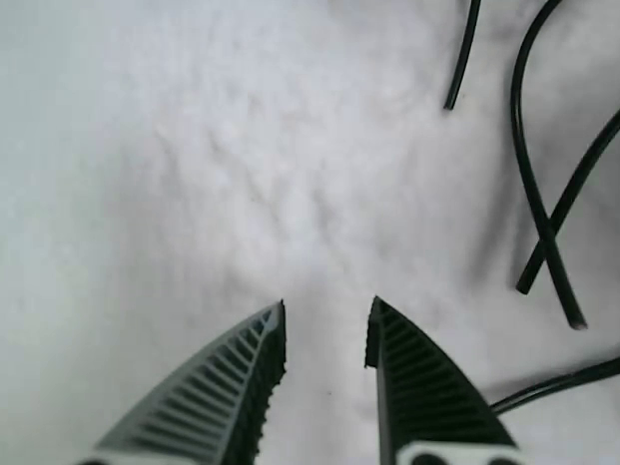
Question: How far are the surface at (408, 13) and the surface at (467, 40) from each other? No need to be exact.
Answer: Approximately 2 cm.

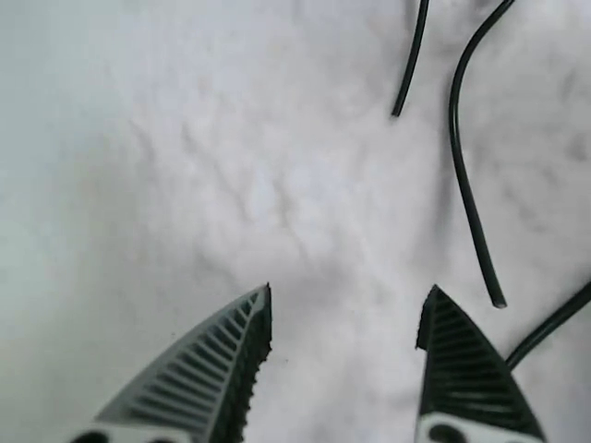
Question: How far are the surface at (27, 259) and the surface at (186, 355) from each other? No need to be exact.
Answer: Approximately 12 cm.

